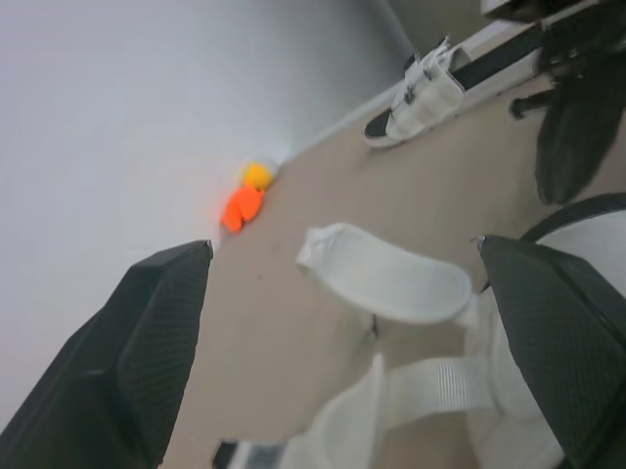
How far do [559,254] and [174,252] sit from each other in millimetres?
81

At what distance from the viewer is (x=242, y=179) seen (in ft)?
2.685

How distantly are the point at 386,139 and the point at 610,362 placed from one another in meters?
0.478

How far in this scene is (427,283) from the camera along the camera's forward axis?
0.192 m

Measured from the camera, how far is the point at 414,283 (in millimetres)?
194

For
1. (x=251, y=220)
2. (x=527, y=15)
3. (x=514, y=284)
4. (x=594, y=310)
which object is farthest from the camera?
(x=251, y=220)

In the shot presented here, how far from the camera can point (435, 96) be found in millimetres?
460

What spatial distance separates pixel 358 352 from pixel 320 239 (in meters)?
0.097

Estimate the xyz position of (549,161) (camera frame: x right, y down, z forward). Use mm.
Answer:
(128, -39, 210)

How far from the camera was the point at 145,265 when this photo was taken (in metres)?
0.075

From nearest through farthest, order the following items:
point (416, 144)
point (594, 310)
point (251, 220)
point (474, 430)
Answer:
point (594, 310) → point (474, 430) → point (416, 144) → point (251, 220)

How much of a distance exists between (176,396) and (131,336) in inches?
0.87

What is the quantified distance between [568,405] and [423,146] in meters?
0.428

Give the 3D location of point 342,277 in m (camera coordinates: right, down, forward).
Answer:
(0.015, 0.023, 0.201)

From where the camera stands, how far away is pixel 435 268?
196 mm

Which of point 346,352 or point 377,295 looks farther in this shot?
point 346,352

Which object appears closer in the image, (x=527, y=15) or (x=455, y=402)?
(x=455, y=402)

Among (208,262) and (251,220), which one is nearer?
(208,262)

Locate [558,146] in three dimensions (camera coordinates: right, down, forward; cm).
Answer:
(13.2, -4.7, 20.6)

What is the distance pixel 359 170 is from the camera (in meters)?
0.547

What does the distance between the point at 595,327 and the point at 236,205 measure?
0.705 meters

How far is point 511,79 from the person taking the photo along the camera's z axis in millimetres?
422

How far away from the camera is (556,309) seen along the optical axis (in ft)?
0.234
